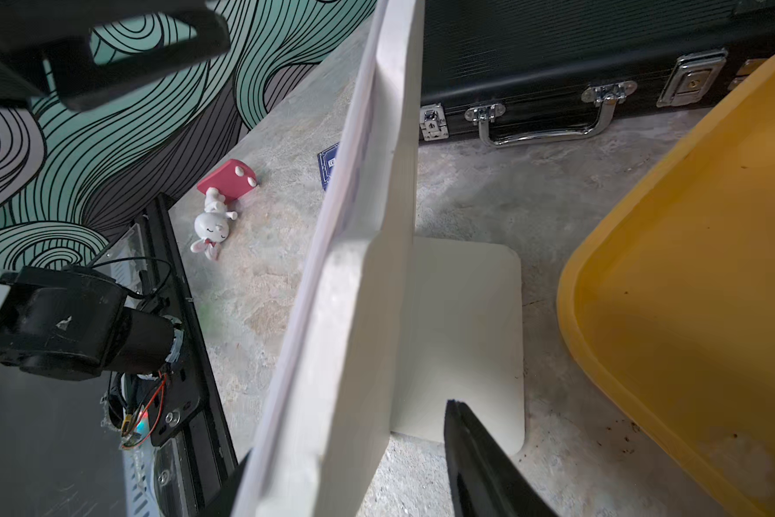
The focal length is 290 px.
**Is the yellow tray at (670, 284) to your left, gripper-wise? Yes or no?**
No.

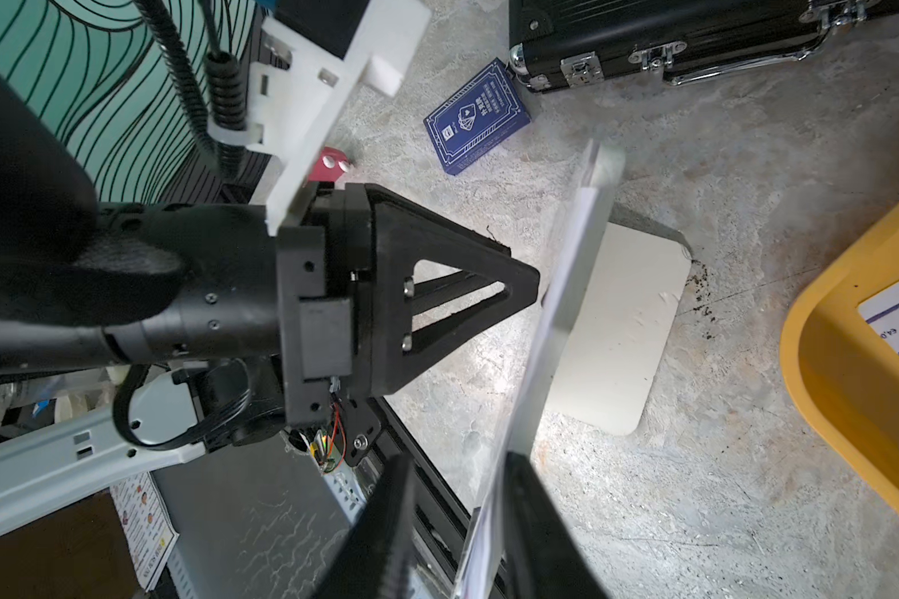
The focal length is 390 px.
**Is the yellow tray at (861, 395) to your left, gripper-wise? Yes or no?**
No.

